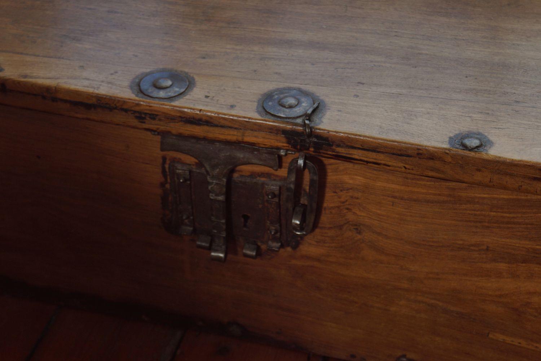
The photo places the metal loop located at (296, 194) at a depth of 34.2 in.
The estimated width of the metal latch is 5.8 in.
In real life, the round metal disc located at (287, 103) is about 1.8 in long.
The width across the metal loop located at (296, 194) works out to 1.1 in.
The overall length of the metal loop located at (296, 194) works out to 3.1 in.
